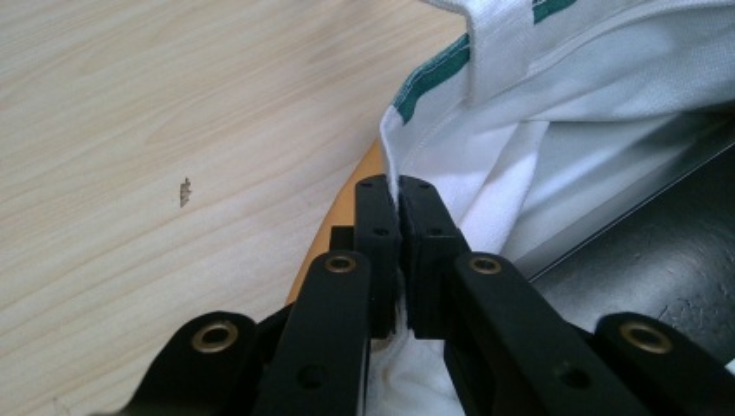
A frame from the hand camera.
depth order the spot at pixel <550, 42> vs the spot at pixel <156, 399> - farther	the spot at pixel <550, 42>
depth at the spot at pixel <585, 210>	17.8 centimeters
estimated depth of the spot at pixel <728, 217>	11.7 centimeters
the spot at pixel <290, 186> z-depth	19.0 centimeters
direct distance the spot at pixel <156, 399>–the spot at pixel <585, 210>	18.5 centimeters
